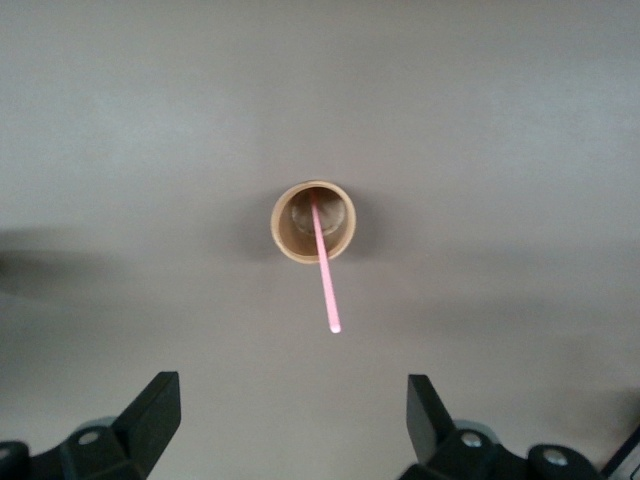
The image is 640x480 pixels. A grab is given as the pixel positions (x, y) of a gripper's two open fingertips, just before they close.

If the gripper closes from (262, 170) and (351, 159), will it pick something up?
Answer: No

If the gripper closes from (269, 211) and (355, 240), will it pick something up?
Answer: Yes

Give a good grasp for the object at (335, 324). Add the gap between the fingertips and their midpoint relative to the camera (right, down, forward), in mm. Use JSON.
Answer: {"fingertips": [[269, 229], [359, 221]], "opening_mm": 90, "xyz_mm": [-8, -16, 388]}

